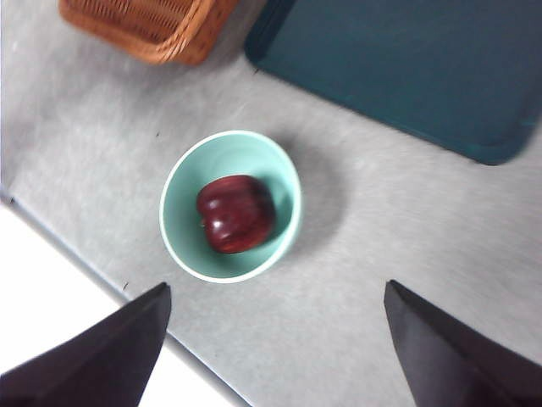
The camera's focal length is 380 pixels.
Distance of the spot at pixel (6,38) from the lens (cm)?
54 centimetres.
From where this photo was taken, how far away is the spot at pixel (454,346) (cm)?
8 centimetres.
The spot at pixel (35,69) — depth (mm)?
497 millimetres.
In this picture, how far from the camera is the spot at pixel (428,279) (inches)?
11 inches.
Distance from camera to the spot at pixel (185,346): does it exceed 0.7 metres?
No.
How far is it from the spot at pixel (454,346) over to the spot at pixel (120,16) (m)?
0.49 metres.
